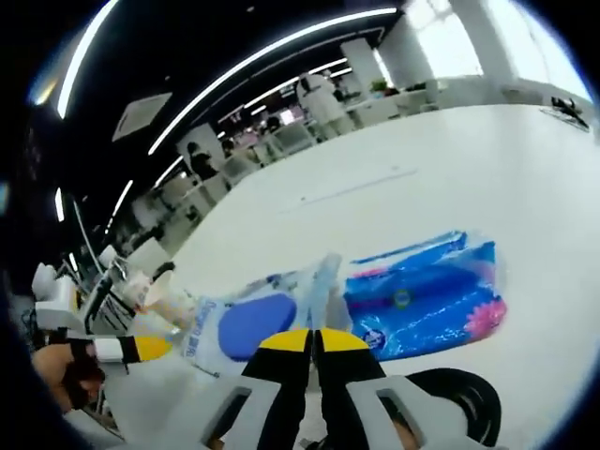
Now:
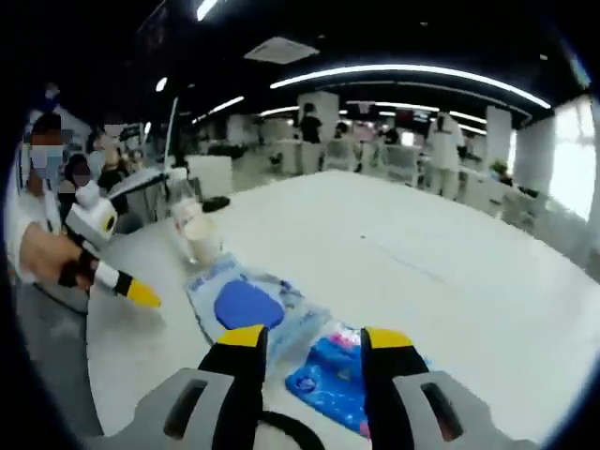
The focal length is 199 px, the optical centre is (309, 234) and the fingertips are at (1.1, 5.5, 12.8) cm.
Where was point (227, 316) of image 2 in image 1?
[239, 347]
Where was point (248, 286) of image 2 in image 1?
[240, 306]
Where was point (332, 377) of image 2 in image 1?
[392, 312]
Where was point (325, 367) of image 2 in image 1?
[377, 306]
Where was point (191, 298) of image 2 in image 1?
[197, 363]
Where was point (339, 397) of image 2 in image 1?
[415, 325]
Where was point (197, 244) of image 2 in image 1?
[162, 304]
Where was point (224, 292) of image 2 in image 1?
[222, 330]
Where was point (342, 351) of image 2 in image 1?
[377, 276]
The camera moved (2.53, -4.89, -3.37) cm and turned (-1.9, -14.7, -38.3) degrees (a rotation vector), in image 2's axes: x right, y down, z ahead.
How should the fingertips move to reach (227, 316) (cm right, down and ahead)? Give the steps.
Same point in image 1: (239, 347)
Lens distortion: too large to triangulate
Depth by eye: about 22.6 cm
Right of the camera: about -10.6 cm
Down from the camera: about 10.6 cm
Offset = (right, down, depth) - fingertips = (-10.6, 10.6, 22.6) - (1.1, 5.5, 12.8) = (-11.7, 5.1, 9.8) cm
Between the fingers? no
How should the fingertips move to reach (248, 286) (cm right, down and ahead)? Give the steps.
Same point in image 1: (240, 306)
Lens distortion: too large to triangulate
Depth by eye: about 27.7 cm
Right of the camera: about -8.9 cm
Down from the camera: about 7.7 cm
Offset = (right, down, depth) - fingertips = (-8.9, 7.7, 27.7) - (1.1, 5.5, 12.8) = (-10.0, 2.2, 14.9) cm
Between the fingers? no
